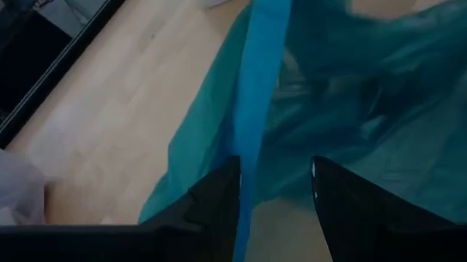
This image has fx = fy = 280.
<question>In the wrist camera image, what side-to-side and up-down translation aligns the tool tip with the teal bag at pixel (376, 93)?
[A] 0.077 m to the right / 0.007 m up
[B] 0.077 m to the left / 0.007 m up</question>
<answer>A</answer>
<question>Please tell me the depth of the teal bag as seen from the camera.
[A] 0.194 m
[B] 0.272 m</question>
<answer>A</answer>
